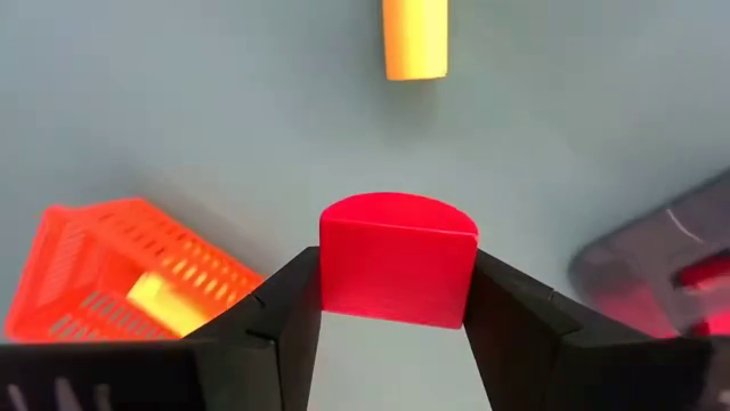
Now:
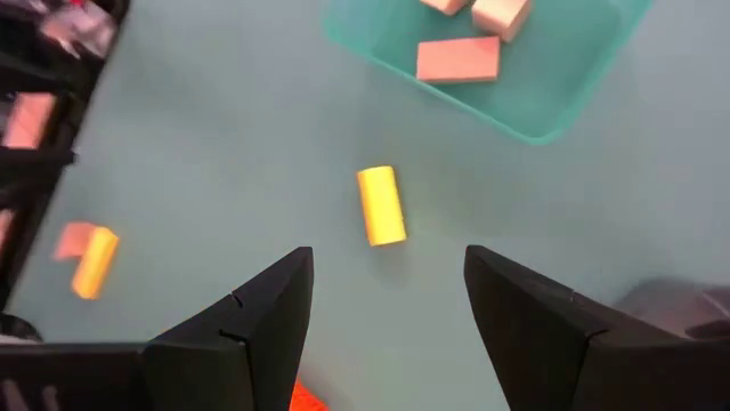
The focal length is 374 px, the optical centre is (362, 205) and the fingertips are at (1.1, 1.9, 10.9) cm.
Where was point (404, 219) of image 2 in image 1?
[448, 47]
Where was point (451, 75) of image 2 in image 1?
out of view
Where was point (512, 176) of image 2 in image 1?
out of view
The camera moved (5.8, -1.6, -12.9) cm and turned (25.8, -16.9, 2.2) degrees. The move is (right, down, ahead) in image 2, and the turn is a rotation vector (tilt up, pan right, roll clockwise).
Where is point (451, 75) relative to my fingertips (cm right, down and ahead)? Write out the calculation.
Match in image 1: out of view, so can't triangulate
Depth ≈ 28.3 cm
Right of the camera = (x - centre x) · depth / focal length = (451 - 362) · 28.3 / 374 = 6.7 cm
Down from the camera = (y - centre y) · depth / focal length = (75 - 205) · 28.3 / 374 = -9.8 cm
From the fingertips = (right, down, depth) - fingertips = (6.7, -9.8, 28.3) - (1.1, 1.9, 10.9) = (5.6, -11.7, 17.4) cm
If I closed now, would that point be between the fingertips? no
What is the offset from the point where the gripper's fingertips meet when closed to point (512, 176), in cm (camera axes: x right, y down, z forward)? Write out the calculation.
Match in image 1: out of view, so can't triangulate
Depth ≈ 27.9 cm
Right of the camera = (x - centre x) · depth / focal length = (512 - 362) · 27.9 / 374 = 11.2 cm
Down from the camera = (y - centre y) · depth / focal length = (176 - 205) · 27.9 / 374 = -2.2 cm
From the fingertips = (right, down, depth) - fingertips = (11.2, -2.2, 27.9) - (1.1, 1.9, 10.9) = (10.1, -4.1, 17.0) cm
If I closed now, would that point be between the fingertips? no
